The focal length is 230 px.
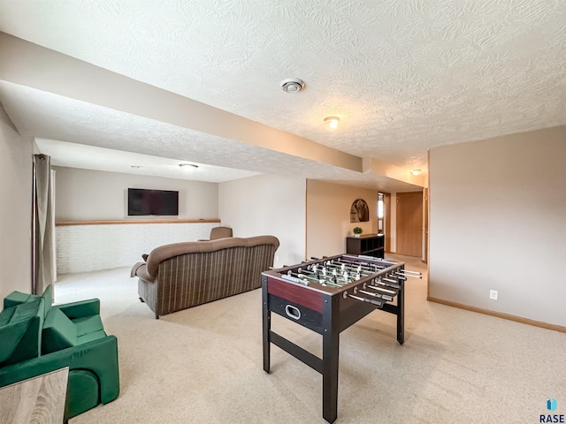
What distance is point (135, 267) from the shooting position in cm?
343

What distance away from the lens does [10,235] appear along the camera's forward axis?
1.95m

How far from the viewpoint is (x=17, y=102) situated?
5.32 ft

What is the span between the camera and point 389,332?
2.52 meters

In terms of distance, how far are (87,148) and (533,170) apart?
19.5 ft

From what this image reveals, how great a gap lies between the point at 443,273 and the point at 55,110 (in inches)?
183

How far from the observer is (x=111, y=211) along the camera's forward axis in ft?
18.0

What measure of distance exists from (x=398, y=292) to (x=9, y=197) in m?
3.40

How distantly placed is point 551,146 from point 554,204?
2.19 ft

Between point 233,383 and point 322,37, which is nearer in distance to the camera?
point 322,37

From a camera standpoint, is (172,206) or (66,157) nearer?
(66,157)

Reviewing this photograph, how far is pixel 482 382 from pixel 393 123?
2.44 m

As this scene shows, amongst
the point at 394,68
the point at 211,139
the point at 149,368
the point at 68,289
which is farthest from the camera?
the point at 68,289

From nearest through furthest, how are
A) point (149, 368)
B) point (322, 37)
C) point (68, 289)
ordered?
1. point (322, 37)
2. point (149, 368)
3. point (68, 289)

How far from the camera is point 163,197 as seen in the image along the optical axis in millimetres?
6176

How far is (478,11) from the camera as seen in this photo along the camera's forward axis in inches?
46.4

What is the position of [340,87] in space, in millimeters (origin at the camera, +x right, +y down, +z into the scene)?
(468, -1005, 1883)

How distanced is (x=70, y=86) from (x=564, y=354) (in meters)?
4.62

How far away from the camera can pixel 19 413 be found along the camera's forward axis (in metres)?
0.83

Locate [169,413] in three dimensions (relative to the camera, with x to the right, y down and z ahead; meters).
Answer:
(-0.74, 1.31, 1.51)

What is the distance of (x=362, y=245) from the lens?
5.74m

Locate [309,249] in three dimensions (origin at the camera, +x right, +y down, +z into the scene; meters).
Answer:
(0.58, 0.80, 4.97)

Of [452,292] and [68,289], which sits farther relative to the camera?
[68,289]
